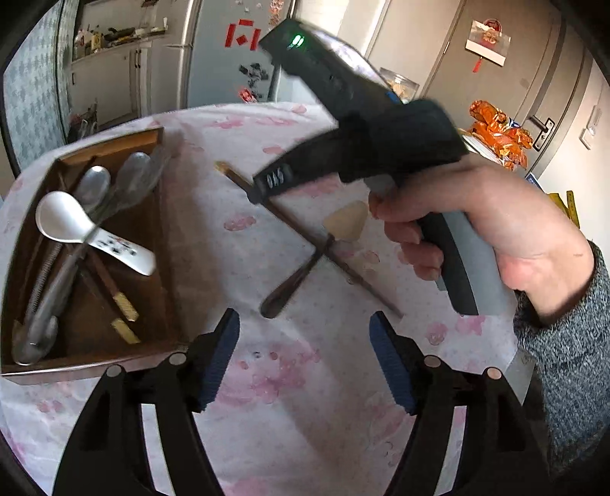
(1) Along the viewing direction, how far away is the spot at (373, 384) (cm)? Answer in JSON.
Solution: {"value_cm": 14.1}
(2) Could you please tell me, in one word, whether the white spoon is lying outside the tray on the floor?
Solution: No
(3) Tell me how far into the scene the spatula at (344, 225) sits, measured from the camera. [cm] Answer in JSON.
Solution: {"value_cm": 23.1}
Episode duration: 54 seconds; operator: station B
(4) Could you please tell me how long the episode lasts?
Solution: 54 seconds
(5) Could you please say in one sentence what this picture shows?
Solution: A hand holds a dark handheld device over a table where a brown tray of spoons and chopsticks sits beside a few loose utensils, with a kitchen in the background.
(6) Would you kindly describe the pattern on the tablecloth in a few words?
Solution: Pink floral print on white
(7) Say the depth of the dark chopstick at (290, 219). [cm] Answer in JSON.
Solution: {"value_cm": 21.8}
